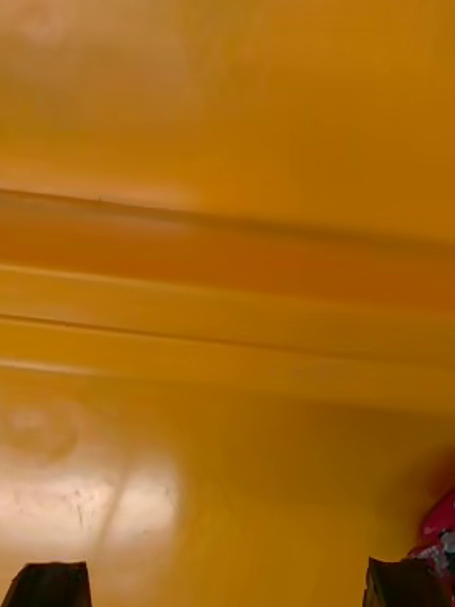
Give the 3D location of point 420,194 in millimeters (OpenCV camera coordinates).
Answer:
(68, -39, 219)

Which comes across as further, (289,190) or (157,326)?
(289,190)

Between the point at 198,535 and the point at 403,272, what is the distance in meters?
0.150

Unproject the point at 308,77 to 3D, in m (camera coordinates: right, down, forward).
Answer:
(0.027, -0.075, 0.207)

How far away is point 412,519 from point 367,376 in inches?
4.91

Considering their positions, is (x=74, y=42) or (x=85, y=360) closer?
(x=85, y=360)

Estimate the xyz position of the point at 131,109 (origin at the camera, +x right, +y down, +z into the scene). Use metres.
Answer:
(-0.033, -0.066, 0.212)

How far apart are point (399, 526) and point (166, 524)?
0.100 meters

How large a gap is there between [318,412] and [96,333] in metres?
0.113

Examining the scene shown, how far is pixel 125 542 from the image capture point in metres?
0.275

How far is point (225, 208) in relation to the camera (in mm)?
222

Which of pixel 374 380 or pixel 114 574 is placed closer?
pixel 374 380

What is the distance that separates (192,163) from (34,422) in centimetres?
12.3

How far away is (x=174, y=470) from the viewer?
0.859ft

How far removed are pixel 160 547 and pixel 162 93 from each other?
0.619 ft

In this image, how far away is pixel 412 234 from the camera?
22.4 cm

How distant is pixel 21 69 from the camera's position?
208 millimetres

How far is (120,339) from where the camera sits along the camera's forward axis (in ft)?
0.565

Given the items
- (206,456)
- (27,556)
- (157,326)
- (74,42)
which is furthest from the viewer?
(27,556)

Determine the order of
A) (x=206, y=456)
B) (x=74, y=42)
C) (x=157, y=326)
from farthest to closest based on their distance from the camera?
(x=206, y=456) → (x=74, y=42) → (x=157, y=326)

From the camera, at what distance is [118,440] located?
0.845ft

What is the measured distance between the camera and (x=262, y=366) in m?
0.174

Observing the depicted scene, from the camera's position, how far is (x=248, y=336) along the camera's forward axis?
17.1cm
